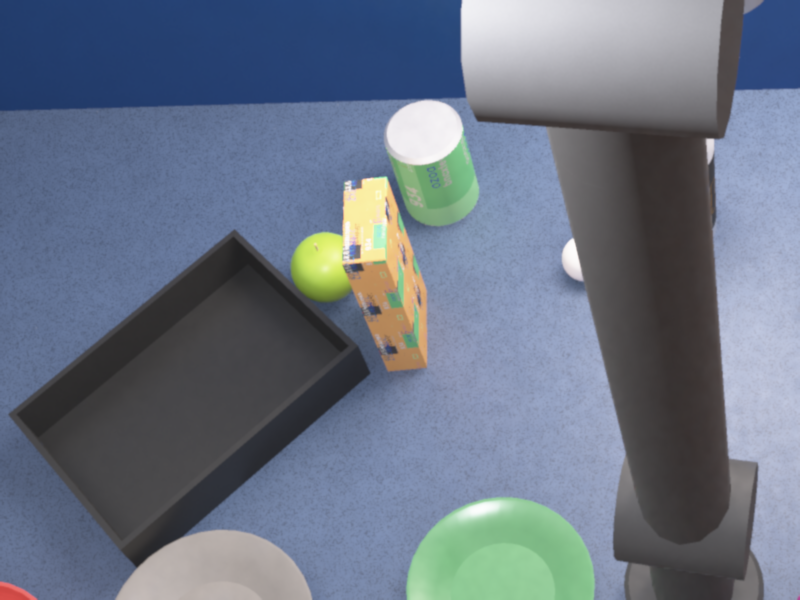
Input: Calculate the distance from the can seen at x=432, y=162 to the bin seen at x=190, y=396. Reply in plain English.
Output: Roughly 0.32 m in a straight line.
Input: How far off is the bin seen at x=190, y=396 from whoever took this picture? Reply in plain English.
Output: Approximately 1.40 m.
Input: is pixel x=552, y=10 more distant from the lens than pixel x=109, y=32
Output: no
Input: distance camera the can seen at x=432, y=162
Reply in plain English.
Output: Estimated at 1.36 m.
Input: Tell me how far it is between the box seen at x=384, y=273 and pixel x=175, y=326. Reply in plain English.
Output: About 0.30 m.
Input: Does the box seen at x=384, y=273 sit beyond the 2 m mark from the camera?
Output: no
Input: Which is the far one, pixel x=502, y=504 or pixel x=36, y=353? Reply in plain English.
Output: My answer is pixel x=36, y=353.
